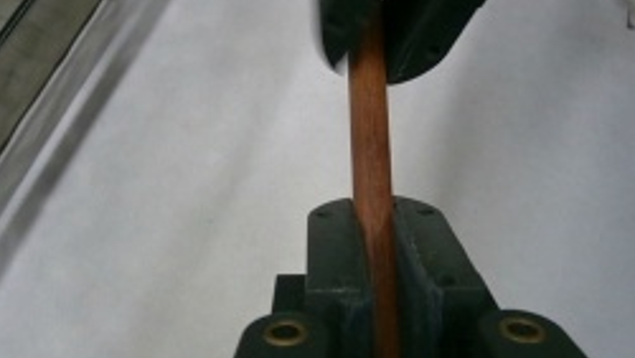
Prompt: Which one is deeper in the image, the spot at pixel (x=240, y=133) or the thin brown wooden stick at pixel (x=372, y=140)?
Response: spot at pixel (x=240, y=133)

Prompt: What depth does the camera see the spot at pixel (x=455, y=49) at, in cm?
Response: 21.5

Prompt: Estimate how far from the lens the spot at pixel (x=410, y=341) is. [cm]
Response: 8.1

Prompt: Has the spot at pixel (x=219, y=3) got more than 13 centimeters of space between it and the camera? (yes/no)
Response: Yes.

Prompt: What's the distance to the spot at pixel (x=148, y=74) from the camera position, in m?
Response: 0.208

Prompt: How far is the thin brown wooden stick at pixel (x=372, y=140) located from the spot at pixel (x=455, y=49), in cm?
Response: 13.6

